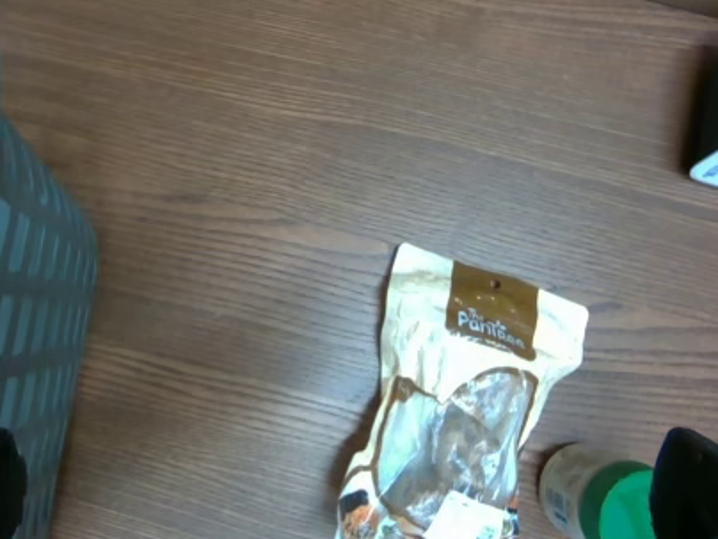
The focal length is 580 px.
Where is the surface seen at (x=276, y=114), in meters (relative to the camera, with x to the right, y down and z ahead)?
(-0.066, -0.122, 0.448)

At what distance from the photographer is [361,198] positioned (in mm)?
449

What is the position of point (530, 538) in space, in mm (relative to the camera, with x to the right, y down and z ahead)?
(124, 197, 436)

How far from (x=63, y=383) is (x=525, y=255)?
0.34 meters

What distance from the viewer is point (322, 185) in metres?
0.45

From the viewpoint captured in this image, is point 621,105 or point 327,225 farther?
point 621,105

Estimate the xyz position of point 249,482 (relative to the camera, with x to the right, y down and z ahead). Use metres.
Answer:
(-0.080, 0.154, 0.415)

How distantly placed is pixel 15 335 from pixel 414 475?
0.28m

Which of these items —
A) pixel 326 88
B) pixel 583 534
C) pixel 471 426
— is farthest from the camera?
pixel 326 88

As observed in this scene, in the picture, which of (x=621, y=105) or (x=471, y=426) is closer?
(x=471, y=426)

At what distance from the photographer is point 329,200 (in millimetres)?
446

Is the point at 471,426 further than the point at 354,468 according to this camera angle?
Yes

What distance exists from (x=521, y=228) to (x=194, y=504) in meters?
0.32

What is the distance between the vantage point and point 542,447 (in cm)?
44.5

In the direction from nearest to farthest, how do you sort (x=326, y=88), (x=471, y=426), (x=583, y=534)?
(x=583, y=534)
(x=471, y=426)
(x=326, y=88)

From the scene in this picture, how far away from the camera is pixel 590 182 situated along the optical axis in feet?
1.55

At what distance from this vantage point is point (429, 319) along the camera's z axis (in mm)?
418

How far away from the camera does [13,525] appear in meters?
0.09

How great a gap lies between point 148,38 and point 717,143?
441mm

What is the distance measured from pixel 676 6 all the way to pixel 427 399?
1.277ft

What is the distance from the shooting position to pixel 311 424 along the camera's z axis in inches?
16.74

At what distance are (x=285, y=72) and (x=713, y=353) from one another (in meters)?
0.40

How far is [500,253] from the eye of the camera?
0.46m
